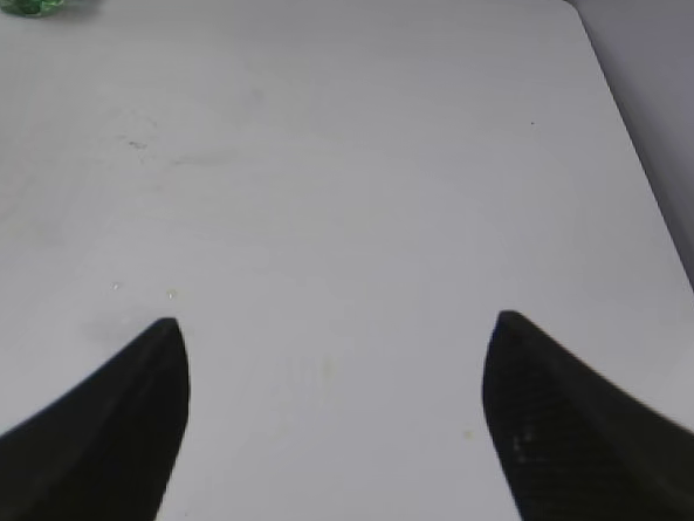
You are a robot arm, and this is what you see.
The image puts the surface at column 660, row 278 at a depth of 41 cm.
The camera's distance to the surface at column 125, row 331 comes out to 34 cm.
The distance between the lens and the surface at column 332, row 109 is 47 cm.
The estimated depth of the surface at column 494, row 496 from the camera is 31 cm.
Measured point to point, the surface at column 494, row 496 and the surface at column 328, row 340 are 12 cm apart.
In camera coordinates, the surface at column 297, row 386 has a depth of 33 cm.
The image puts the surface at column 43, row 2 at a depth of 51 cm.
